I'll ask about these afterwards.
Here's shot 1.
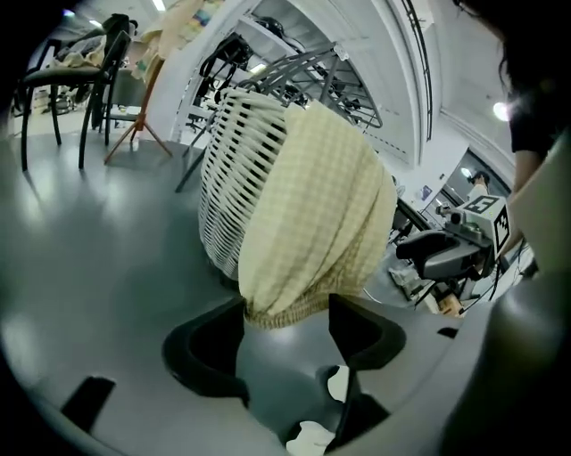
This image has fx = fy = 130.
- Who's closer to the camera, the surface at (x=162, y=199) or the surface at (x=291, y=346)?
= surface at (x=291, y=346)
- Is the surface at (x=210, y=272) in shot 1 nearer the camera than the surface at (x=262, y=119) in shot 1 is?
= No
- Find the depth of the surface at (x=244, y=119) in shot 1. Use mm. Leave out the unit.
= 105
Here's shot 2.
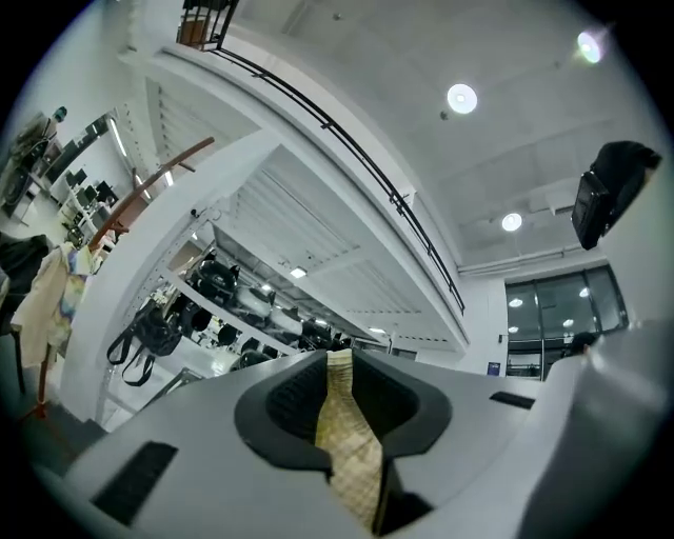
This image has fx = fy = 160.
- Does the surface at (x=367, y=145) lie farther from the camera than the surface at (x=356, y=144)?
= Yes
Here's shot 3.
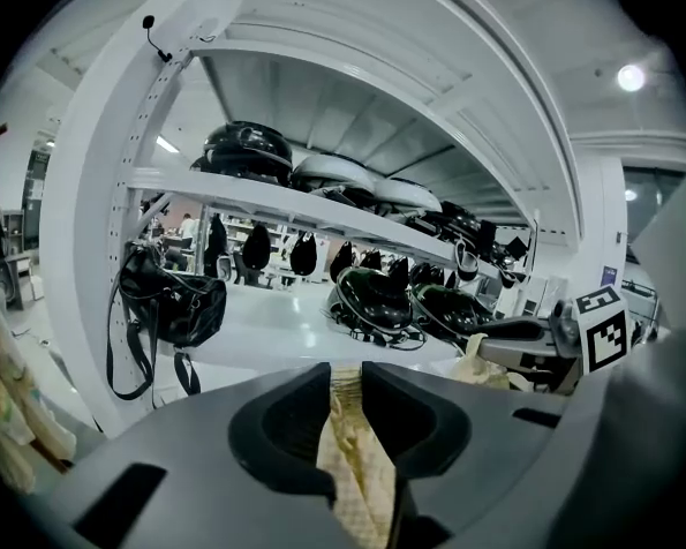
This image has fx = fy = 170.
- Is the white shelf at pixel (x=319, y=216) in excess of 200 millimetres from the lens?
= Yes
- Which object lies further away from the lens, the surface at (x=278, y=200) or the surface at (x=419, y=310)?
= surface at (x=419, y=310)
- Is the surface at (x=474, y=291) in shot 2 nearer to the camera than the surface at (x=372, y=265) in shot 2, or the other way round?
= surface at (x=372, y=265) in shot 2
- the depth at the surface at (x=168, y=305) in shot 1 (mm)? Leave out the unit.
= 229
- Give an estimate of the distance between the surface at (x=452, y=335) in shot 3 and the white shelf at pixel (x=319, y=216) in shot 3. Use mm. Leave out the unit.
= 838
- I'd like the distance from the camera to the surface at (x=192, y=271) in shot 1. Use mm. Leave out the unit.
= 322
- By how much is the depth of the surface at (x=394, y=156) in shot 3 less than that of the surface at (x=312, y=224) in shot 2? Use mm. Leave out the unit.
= 1415
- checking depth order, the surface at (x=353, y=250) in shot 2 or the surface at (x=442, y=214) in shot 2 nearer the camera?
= surface at (x=353, y=250) in shot 2
